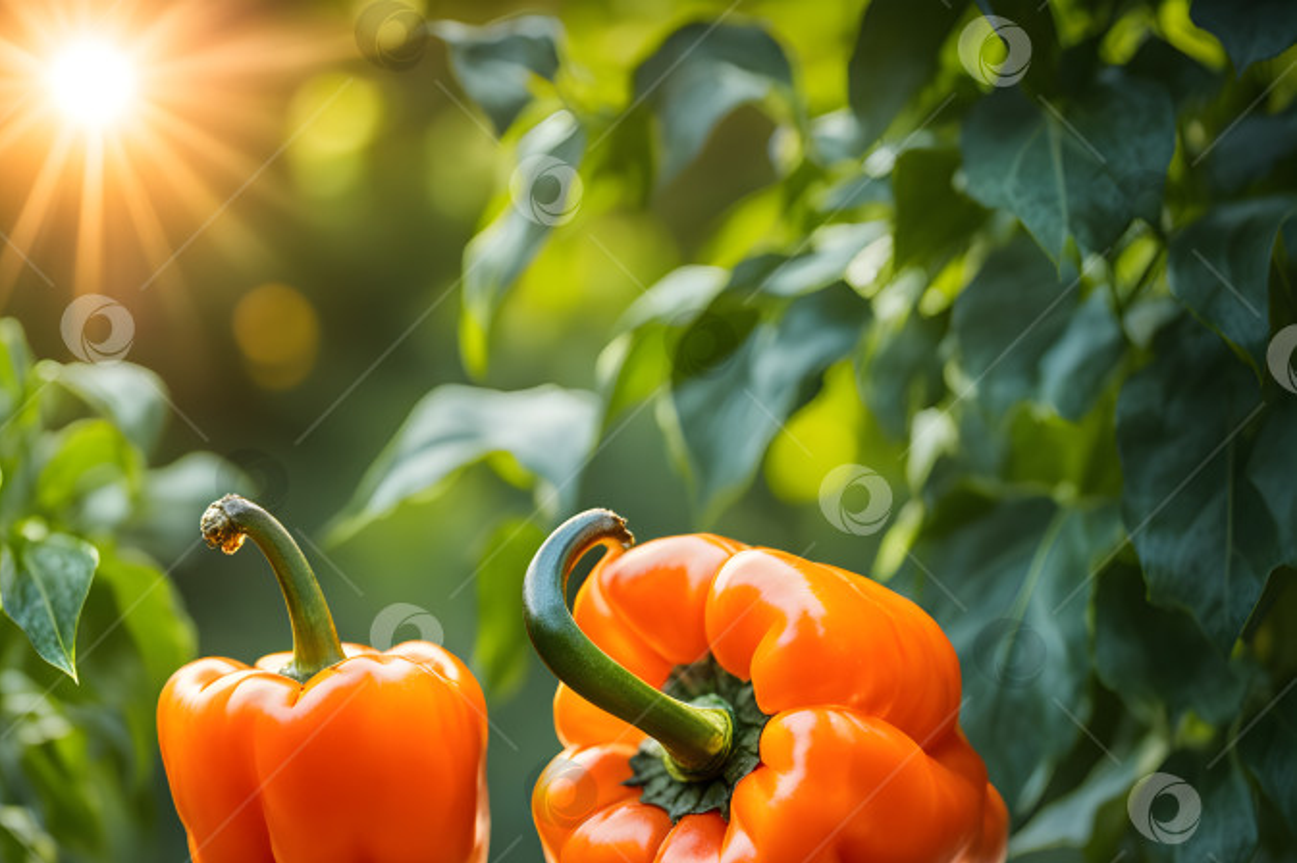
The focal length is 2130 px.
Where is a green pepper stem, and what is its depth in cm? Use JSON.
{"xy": [602, 671], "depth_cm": 43.1}
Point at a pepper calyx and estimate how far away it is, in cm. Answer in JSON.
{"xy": [733, 765], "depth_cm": 44.5}
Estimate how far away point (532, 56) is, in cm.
53.2
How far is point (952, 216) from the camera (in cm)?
47.5
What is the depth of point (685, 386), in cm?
49.6
